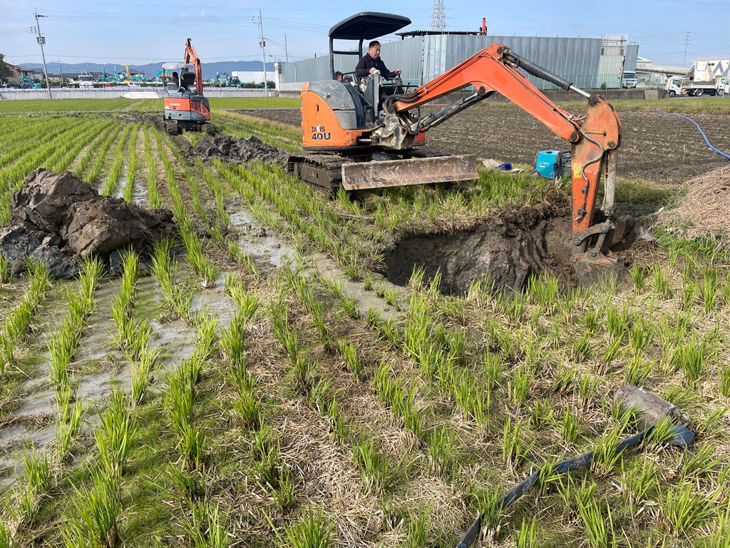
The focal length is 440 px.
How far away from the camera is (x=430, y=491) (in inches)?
77.4

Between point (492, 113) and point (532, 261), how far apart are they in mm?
22325

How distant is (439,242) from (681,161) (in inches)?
301

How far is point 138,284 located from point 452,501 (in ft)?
11.6

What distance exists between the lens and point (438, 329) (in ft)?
10.00

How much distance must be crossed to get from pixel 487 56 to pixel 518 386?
13.3 feet

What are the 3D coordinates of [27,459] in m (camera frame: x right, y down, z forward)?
(-1.60, 0.88, 2.09)

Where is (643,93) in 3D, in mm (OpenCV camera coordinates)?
(21568, -13946, 34156)

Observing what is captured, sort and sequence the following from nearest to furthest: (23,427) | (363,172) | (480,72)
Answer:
1. (23,427)
2. (480,72)
3. (363,172)

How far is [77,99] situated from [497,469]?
2362 inches

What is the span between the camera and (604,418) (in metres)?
2.40

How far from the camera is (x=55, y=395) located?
102 inches

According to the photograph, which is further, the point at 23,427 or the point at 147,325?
the point at 147,325

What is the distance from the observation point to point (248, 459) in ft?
7.13

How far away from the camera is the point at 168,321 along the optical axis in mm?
3523

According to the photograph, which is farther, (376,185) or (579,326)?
(376,185)

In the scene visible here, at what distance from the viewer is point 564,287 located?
4.60 m

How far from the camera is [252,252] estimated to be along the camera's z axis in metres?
5.06

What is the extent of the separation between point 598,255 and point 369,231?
248 centimetres

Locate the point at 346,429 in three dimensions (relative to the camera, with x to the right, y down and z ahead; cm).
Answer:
(-10, 83, 235)

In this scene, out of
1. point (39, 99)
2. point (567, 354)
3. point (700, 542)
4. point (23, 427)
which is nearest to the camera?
point (700, 542)

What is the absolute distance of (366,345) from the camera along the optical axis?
124 inches
